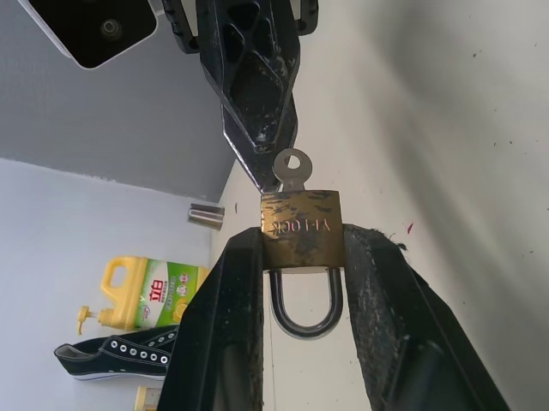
Distance of the surface at (276,267) from the lens? Tell me briefly.
That's 3.6 in.
Give the depth of the surface at (303,216) relative to the camera. Tell me briefly.
The depth is 3.7 in.
depth of the surface at (366,76) relative to the surface at (284,40), how much more
Tell me briefly.
Close to 6.4 in.
Hey, which is nearer the camera, the surface at (489,111) or the surface at (289,49)? Tell me briefly.
The surface at (289,49) is closest.
